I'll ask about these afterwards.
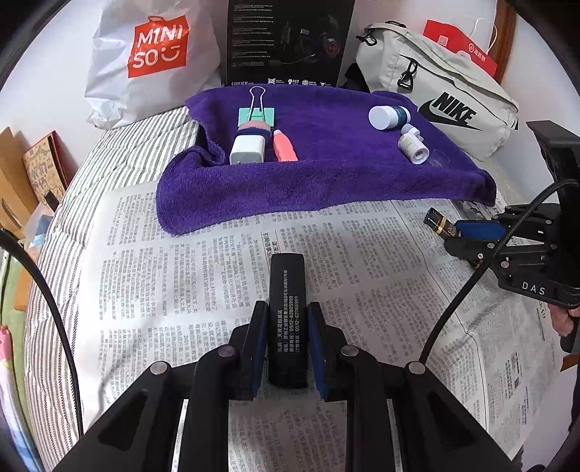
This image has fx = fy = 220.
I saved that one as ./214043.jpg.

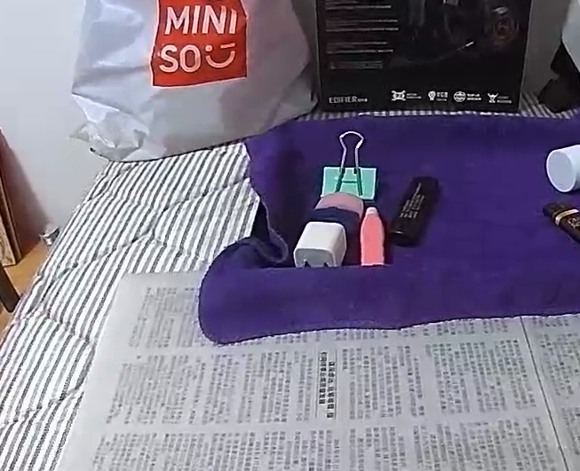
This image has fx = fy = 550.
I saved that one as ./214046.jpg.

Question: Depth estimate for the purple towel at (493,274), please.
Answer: About 295 mm.

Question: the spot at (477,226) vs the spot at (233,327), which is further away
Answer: The more distant is the spot at (477,226).

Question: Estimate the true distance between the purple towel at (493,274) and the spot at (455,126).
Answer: approx 201 mm

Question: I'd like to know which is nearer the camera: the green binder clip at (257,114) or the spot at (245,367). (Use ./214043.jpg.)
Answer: The spot at (245,367) is closest.

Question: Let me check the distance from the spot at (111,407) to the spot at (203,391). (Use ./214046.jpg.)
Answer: Best guess: 58 mm.

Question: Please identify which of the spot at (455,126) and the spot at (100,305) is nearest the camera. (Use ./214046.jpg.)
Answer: That would be the spot at (100,305).

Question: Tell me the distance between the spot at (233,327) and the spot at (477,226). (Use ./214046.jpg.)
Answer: About 187 mm, straight-line.

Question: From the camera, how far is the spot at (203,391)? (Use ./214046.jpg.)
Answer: 300 mm or so.

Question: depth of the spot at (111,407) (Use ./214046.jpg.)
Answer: Approximately 298 mm.

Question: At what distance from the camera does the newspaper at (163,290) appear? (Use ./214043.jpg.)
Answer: That's 124 mm.

